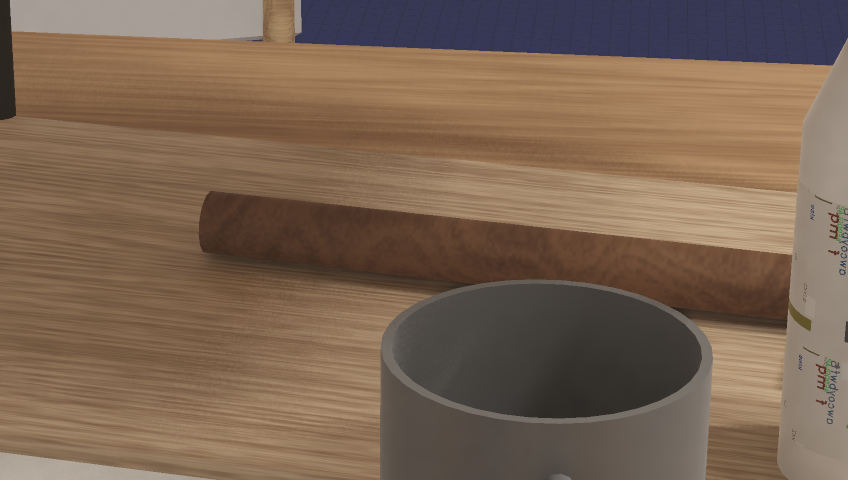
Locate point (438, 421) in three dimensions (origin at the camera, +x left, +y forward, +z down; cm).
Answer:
(-0.4, 66.2, 4.8)

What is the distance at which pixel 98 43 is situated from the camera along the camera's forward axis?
1247 mm

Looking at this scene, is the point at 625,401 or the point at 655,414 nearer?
the point at 655,414

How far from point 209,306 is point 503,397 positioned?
226mm

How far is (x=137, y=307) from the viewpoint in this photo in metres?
0.942

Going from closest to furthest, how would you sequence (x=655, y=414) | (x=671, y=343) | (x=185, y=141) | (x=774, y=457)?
(x=655, y=414)
(x=671, y=343)
(x=774, y=457)
(x=185, y=141)

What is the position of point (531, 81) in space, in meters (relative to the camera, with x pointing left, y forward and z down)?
(-0.052, 1.203, -0.076)

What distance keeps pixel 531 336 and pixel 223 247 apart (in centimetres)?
26.2

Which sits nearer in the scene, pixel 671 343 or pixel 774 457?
pixel 671 343

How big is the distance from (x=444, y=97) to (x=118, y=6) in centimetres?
97.9

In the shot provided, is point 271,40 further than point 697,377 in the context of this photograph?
Yes

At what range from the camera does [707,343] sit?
0.695 m

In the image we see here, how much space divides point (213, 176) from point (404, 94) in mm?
150

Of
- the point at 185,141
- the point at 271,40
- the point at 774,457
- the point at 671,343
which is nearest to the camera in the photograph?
the point at 671,343

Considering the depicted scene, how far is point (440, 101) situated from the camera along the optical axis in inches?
46.28

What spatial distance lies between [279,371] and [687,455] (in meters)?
0.250

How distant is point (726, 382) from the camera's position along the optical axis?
2.918ft

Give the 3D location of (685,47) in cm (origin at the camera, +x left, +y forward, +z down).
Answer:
(-40.7, 390.0, -30.0)

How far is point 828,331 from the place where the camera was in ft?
2.597

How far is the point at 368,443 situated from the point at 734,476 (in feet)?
0.403

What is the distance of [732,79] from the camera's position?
47.59 inches

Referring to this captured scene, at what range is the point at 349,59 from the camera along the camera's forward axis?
1.229m

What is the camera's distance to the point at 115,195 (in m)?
1.043
